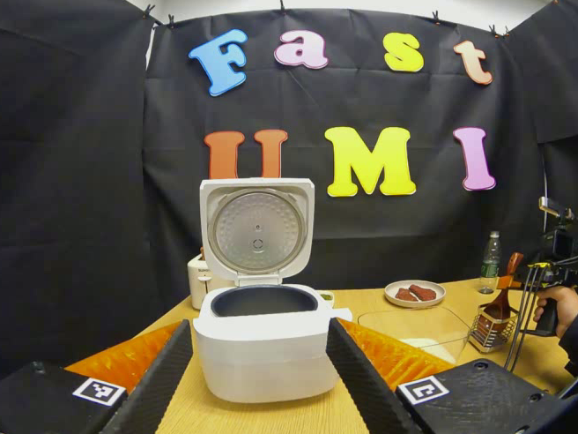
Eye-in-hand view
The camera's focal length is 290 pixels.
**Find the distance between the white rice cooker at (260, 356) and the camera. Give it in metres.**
0.307

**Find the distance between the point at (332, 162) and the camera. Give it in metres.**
0.963

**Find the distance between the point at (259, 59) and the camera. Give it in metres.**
0.945

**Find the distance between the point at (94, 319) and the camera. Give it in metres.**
0.697

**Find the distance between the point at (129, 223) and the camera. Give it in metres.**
0.864

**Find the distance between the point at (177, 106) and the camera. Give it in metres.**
0.940

